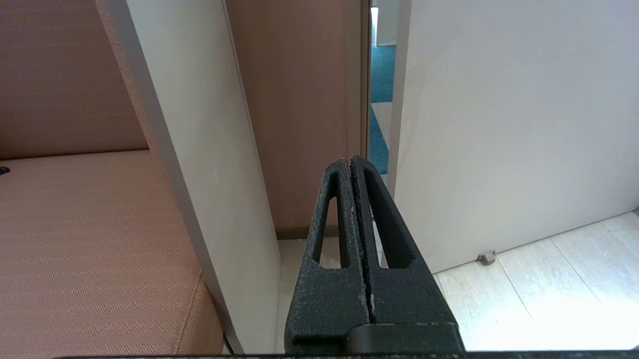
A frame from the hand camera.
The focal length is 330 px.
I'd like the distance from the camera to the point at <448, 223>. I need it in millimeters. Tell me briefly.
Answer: From the viewpoint of this photo, the point at <448, 223> is 821 millimeters away.
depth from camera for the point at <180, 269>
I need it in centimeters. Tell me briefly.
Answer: The distance between the lens and the point at <180, 269> is 48.4 centimeters.
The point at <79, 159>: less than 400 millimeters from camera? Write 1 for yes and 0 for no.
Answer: 0
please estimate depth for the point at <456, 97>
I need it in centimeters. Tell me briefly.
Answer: The point at <456, 97> sits 60.5 centimeters from the camera.
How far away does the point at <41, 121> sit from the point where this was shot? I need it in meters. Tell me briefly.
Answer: The distance from the camera to the point at <41, 121> is 0.767 meters.
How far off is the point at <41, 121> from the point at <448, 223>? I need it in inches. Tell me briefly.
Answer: The real-world distance between the point at <448, 223> and the point at <41, 121> is approximately 40.4 inches.
